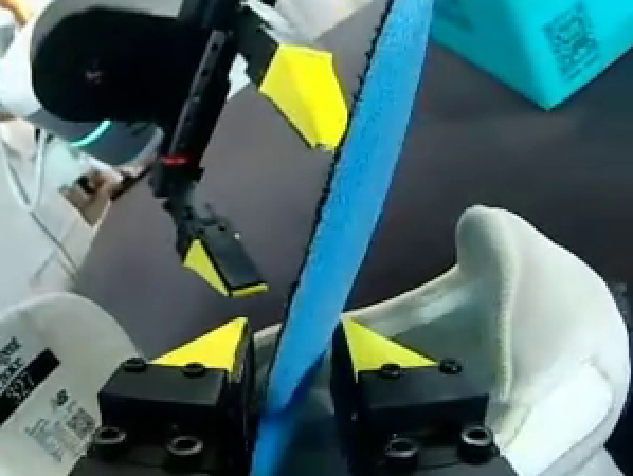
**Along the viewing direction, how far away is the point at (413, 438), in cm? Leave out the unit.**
7.7

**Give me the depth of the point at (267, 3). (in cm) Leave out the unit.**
18.4

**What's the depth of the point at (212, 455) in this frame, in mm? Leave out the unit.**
71

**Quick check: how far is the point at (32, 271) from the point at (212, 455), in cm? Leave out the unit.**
95.5

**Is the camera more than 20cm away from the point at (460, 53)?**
Yes.

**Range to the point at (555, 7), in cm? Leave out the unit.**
22.9

